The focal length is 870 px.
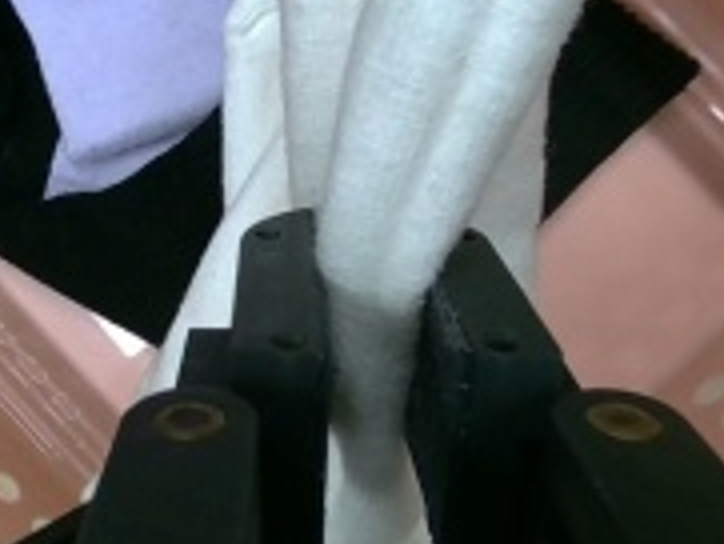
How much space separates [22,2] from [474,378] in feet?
0.536

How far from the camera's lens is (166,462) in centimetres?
6.6

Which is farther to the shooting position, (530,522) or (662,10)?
(662,10)

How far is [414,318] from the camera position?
95 mm

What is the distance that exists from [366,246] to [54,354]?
5.94 inches

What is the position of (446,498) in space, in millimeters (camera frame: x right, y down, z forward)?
(7, 21, 81)

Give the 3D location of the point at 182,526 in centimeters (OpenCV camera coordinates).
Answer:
(-1.2, 1.7, 5.9)

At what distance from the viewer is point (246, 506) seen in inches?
2.44

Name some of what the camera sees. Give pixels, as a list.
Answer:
- white cloth (438,54)

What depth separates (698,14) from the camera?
0.641ft

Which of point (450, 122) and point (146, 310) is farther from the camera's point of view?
point (146, 310)

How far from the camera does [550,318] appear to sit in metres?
0.211

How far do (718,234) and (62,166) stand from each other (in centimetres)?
15.4

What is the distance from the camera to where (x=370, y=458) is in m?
0.103

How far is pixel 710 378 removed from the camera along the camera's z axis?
0.197 meters

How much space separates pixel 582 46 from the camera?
0.195m

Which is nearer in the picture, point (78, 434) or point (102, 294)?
point (102, 294)

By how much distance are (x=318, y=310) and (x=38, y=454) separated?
6.21 inches
